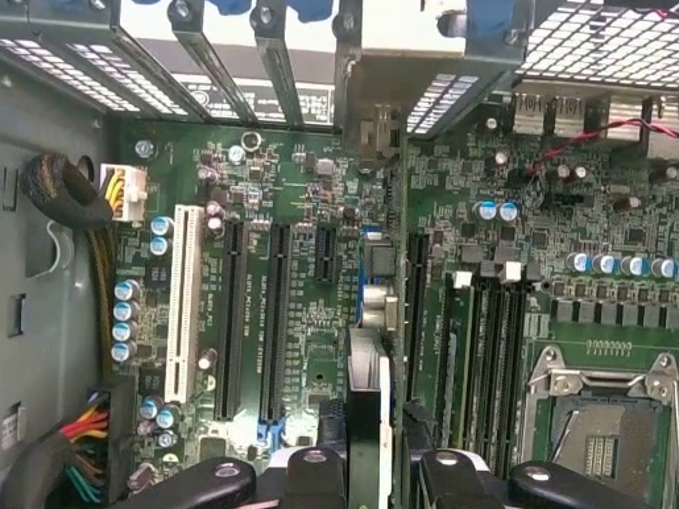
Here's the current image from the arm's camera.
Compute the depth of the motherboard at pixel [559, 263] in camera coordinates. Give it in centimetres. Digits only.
23.9
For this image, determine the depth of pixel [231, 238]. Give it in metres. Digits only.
0.229
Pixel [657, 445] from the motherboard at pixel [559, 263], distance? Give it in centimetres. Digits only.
9.9
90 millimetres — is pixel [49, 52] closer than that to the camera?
no
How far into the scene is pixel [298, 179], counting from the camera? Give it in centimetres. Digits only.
23.6
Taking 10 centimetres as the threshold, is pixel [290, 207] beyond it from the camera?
yes
